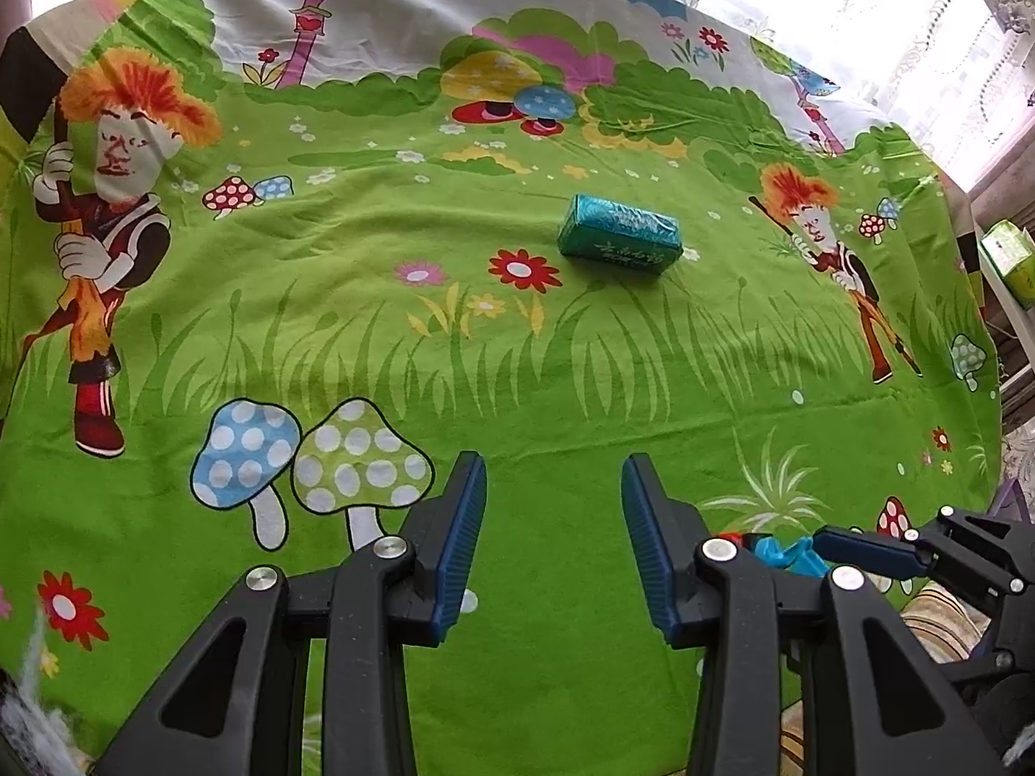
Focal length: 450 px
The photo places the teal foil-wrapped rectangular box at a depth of 24.6 cm.
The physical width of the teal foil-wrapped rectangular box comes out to 3.6 cm.
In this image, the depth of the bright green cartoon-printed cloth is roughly 20.0 cm.
